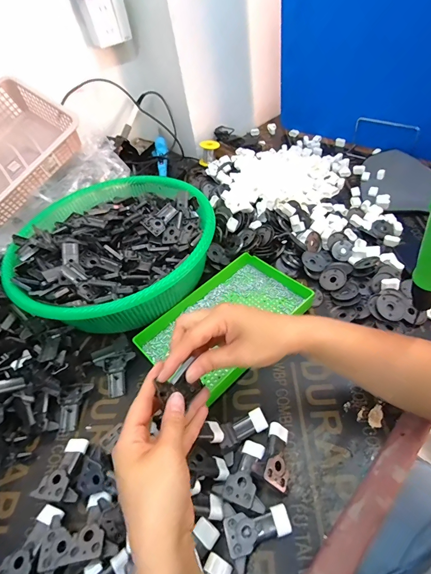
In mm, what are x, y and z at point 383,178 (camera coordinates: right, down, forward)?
(388, -250, 694)

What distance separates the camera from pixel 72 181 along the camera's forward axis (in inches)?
25.52

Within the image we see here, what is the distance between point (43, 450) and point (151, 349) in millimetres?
182

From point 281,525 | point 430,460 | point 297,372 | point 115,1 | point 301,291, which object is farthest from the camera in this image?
point 115,1

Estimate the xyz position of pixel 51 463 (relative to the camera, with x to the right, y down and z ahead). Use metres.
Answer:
(-0.203, 0.220, 0.413)

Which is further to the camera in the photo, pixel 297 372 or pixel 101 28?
pixel 101 28

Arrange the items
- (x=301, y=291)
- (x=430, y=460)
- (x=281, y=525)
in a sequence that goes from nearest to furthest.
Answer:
(x=281, y=525) < (x=301, y=291) < (x=430, y=460)

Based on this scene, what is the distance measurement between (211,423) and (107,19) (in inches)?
33.62

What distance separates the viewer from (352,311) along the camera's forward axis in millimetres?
475

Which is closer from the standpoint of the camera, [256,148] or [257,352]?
[257,352]

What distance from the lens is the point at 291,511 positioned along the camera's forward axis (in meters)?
0.341

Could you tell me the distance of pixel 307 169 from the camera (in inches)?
28.14

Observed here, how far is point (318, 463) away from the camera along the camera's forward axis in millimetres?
366

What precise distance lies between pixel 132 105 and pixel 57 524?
84.0cm

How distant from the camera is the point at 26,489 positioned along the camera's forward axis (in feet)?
1.324

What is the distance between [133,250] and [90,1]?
1.917ft

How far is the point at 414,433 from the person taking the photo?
0.359 metres

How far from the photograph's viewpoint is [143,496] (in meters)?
0.241

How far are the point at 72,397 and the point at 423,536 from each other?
517 mm

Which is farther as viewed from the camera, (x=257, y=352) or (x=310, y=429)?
(x=310, y=429)

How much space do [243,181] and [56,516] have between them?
613mm

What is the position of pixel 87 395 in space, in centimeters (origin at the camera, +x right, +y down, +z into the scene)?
(-18.0, 15.3, 46.4)

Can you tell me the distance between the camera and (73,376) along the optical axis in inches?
18.92
